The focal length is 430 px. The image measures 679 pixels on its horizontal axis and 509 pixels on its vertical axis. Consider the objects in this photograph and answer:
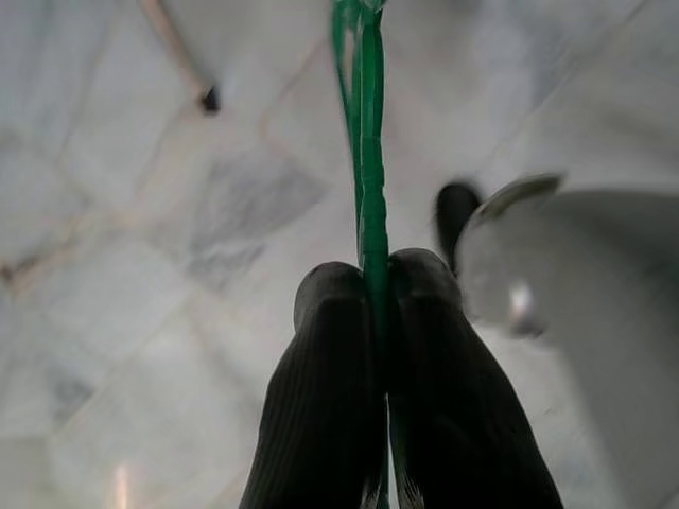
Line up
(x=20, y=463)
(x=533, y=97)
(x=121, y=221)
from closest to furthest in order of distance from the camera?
(x=533, y=97) < (x=121, y=221) < (x=20, y=463)

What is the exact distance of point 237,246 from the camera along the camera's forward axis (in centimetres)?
66.5

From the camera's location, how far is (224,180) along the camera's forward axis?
648 mm

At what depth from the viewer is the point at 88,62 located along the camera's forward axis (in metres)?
0.652

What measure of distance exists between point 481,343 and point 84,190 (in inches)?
30.78

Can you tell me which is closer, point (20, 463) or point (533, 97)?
point (533, 97)

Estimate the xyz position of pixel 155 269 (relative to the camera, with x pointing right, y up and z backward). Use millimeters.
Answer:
(-309, -28, -699)

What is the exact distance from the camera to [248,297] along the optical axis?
679mm

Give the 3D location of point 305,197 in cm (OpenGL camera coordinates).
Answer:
(-5.7, 8.2, -63.3)

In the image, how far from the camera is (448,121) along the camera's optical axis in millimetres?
581

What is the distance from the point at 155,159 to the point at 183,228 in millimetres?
114

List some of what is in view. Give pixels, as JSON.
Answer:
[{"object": "green hanger", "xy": [366, 139]}]

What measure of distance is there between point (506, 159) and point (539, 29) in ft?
0.550

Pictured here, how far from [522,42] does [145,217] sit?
23.89 inches

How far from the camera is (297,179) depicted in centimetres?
62.9

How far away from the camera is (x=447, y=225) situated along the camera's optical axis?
598 mm

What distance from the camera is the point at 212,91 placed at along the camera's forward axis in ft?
2.004

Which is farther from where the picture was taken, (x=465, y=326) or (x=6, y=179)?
(x=6, y=179)
